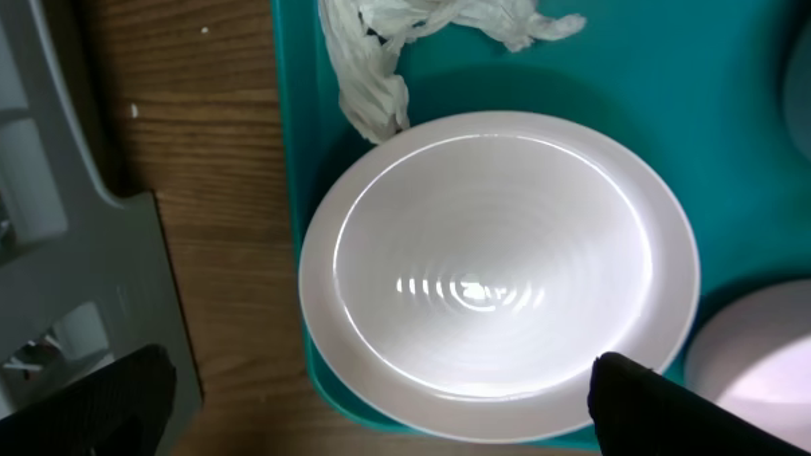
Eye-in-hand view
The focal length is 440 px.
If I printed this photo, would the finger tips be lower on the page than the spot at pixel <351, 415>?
No.
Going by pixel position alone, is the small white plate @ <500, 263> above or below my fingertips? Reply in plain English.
In the picture, the small white plate @ <500, 263> is above the fingertips.
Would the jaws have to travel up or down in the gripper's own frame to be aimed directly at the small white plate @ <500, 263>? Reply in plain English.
In the gripper's frame, the vertical direction toward the small white plate @ <500, 263> is down.
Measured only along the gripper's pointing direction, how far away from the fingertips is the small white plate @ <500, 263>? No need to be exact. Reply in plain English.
Roughly 12 centimetres ahead of the tips.
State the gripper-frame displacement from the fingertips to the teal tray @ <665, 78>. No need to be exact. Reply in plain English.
Roughly 12 centimetres to the right, 4 centimetres up and 12 centimetres forward.
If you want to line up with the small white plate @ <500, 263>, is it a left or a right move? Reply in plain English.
Right, as far as I can tell.
